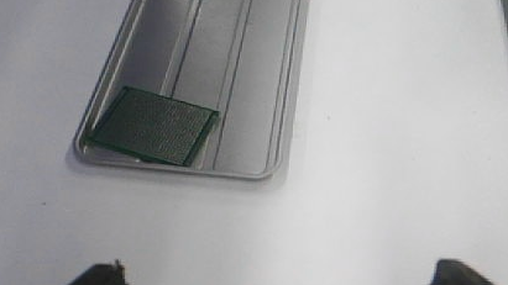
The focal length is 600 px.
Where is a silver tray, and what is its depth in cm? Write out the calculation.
Pixel: (211, 35)
Opposite edges: (108, 59), (296, 79)
Span in the image = √((296 - 108)² + (79 - 59)²) = 189 px
Real span ≈ 14.8 cm
Depth = focal length × real span / span in the image = 600 × 14.8 / 189 = 47.0 cm
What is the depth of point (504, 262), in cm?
38.5
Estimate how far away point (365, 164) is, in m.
0.430
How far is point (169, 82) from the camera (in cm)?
47.2
